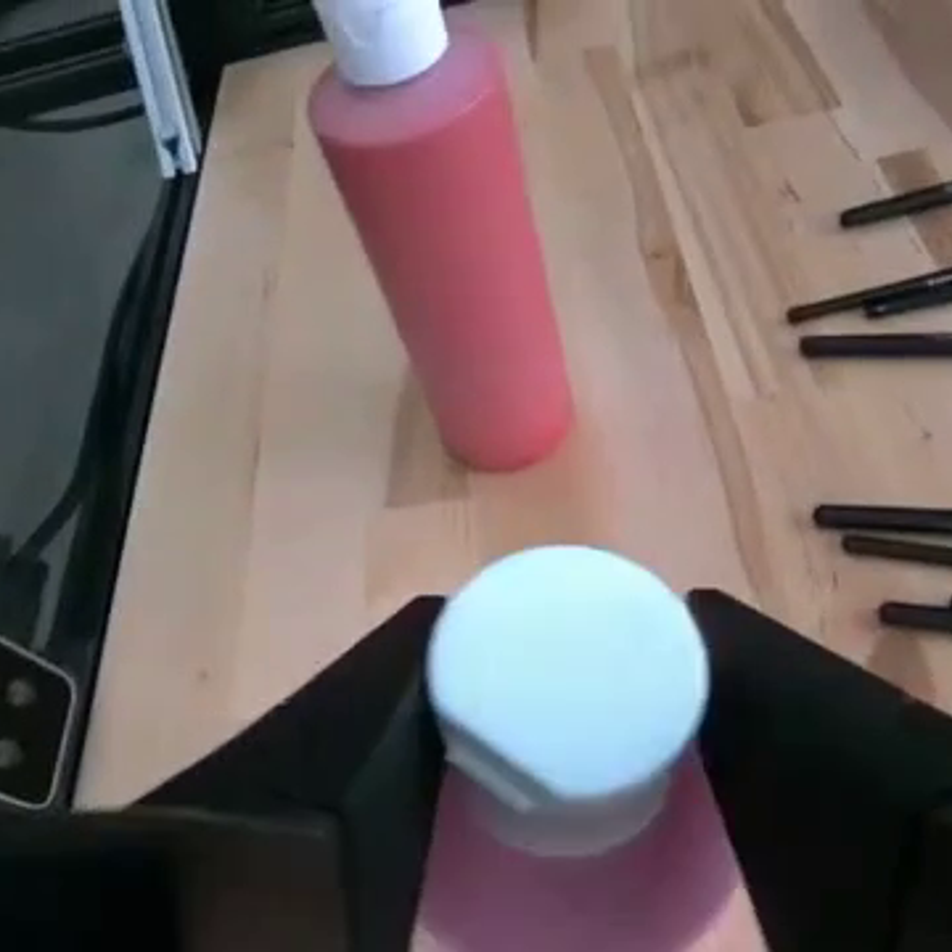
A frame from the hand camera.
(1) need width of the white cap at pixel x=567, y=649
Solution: 2.6 cm
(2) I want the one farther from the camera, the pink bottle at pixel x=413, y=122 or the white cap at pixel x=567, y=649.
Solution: the pink bottle
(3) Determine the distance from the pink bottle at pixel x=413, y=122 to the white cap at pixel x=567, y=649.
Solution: 15.4 cm
